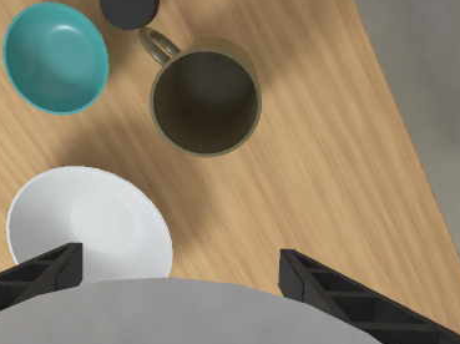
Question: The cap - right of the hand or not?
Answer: No

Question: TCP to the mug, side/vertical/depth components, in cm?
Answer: 1.7 to the right, 6.4 up, 26.1 forward

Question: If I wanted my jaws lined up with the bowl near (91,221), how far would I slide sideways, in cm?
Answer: 11.0 to the left

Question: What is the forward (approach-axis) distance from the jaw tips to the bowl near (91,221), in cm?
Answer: 31.2

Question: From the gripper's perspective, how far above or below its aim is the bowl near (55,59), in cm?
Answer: 10.0 up

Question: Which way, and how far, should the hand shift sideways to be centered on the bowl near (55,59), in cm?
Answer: 13.4 to the left

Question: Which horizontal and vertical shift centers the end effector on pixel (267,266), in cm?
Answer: 9.4 to the right, 13.1 down

